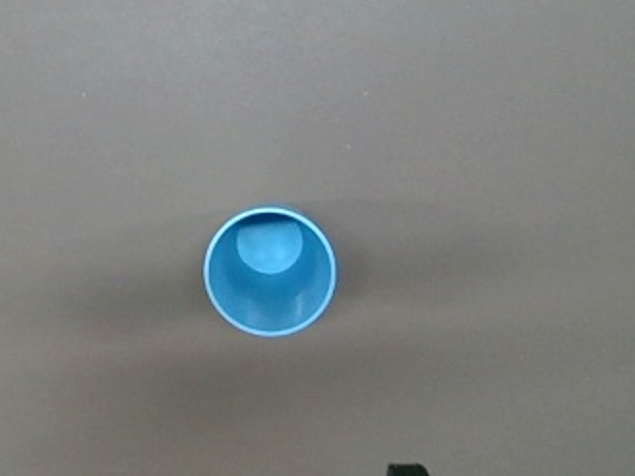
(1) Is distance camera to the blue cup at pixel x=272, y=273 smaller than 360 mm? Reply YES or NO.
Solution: NO
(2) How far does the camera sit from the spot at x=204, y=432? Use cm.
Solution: 57.4 cm
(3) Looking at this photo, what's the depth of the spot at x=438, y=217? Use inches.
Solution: 21.9 in
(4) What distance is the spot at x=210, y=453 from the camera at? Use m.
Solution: 0.578 m
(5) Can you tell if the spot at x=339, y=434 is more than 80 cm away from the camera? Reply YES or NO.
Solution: NO
